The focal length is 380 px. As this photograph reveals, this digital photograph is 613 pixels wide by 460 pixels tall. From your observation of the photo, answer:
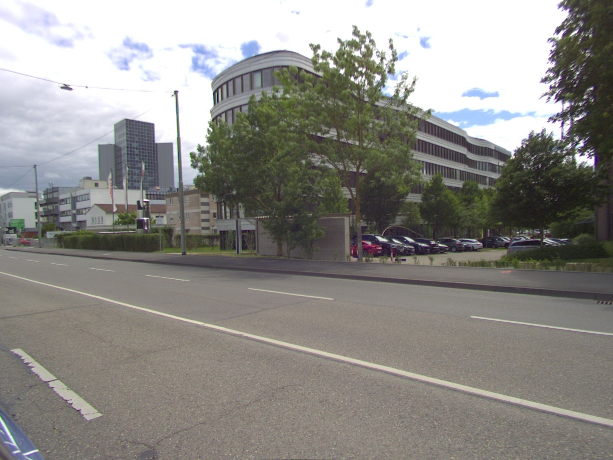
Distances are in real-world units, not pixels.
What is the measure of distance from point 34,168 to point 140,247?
28351 mm

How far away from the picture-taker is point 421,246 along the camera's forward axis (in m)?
34.3

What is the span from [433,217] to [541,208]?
26.4 meters

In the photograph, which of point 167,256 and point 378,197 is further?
point 378,197

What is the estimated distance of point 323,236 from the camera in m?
19.1

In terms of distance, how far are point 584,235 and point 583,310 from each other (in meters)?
34.3

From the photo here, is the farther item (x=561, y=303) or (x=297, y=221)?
(x=297, y=221)

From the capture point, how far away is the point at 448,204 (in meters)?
48.7

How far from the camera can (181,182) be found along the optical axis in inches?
944

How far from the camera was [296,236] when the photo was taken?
19386 mm

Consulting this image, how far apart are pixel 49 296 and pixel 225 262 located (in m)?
9.41

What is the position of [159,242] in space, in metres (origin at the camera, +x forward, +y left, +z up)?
(28.10, 10.86, -0.93)

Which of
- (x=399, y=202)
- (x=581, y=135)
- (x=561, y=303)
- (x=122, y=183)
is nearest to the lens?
(x=561, y=303)

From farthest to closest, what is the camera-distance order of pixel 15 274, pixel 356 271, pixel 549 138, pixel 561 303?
pixel 549 138 → pixel 15 274 → pixel 356 271 → pixel 561 303

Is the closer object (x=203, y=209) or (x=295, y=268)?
(x=295, y=268)

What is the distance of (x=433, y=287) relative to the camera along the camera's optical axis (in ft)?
33.8

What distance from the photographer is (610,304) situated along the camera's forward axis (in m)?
7.69

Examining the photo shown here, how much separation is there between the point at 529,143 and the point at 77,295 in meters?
27.4

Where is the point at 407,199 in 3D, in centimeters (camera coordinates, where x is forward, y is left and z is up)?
(3912, -1035, 307)

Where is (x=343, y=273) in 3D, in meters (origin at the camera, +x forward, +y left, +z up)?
(13.07, -1.25, -1.45)

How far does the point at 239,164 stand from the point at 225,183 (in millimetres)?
1875

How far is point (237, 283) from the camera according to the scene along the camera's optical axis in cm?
1200

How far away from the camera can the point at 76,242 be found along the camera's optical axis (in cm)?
4110
